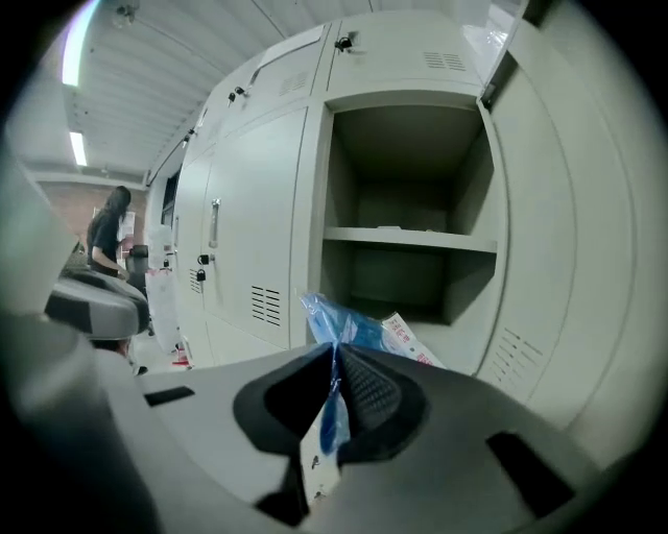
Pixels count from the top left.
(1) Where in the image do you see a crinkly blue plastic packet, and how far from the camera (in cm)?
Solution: (x=350, y=325), 12.7 cm
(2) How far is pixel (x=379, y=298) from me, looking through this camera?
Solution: 60.1 cm
